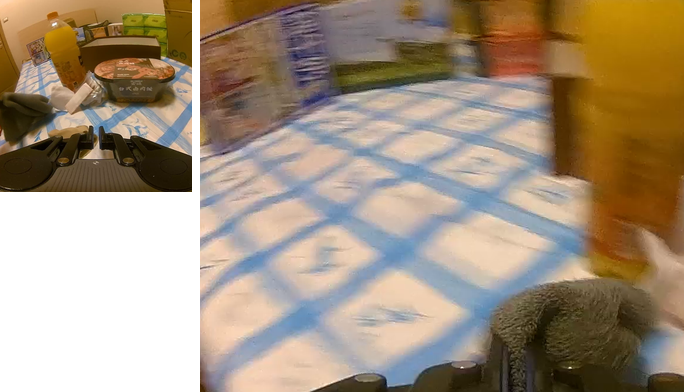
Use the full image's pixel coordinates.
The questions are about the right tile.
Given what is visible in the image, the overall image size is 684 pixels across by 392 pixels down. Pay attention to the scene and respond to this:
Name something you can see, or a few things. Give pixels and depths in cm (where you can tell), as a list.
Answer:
- grey sock (575, 330)
- orange juice bottle (637, 124): 25.8 cm

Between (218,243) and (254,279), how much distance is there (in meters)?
0.112

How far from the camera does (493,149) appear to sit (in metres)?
0.563

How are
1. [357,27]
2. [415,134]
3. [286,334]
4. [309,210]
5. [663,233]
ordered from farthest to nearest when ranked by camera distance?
[357,27] → [415,134] → [309,210] → [286,334] → [663,233]

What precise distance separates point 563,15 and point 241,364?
74.1 cm

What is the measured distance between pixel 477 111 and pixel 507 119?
0.069 m

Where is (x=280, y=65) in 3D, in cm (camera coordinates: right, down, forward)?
(-32.0, -25.6, 79.7)

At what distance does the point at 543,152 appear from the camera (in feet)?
1.755

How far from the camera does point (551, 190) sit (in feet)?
1.490

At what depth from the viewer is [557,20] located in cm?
79.1

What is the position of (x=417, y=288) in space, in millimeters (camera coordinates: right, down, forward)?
(-21, 75, 356)

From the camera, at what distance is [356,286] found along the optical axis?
0.370m

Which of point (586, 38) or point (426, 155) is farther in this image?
point (426, 155)

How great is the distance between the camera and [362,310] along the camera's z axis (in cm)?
34.2

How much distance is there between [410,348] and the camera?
0.301m

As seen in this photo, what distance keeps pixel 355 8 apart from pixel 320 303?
0.686 meters

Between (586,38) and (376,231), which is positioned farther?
(376,231)

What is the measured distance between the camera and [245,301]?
0.375m
